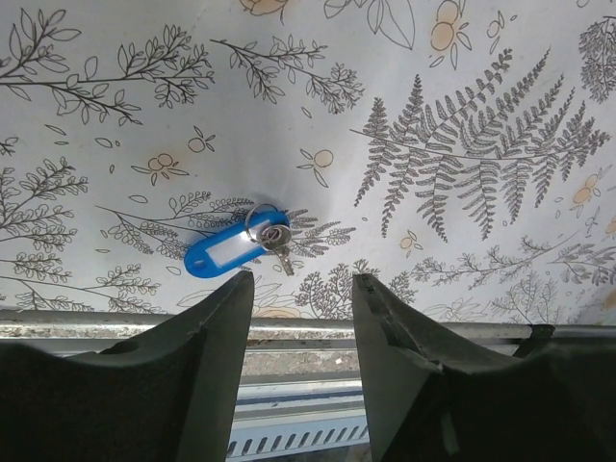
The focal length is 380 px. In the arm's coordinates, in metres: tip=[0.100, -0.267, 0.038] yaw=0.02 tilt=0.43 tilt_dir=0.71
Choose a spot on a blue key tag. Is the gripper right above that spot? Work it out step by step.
Blue key tag: at (215, 255)
Spot straight below the gripper: (280, 242)
Error right in the picture: about -0.029 m
Error up in the picture: about 0.000 m
Picture right, in the arm's axes = (cos(yaw), sin(yaw)) = (cos(0.02), sin(0.02)) = (1.000, 0.020)
Picture up, in the arm's axes = (-sin(yaw), cos(yaw)) = (-0.020, 1.000)
Move = error right * picture right + error up * picture up = -0.029 * (1.000, 0.020) + 0.000 * (-0.020, 1.000) = (-0.029, -0.001) m
Target = tip + move = (0.100, -0.267) + (-0.029, -0.001) = (0.071, -0.268) m
Distance to move = sqrt((-0.029)^2 + (-0.001)^2) = 0.029 m
Lined up (within 0.02 m)? 0.029 >= 0.02, so no
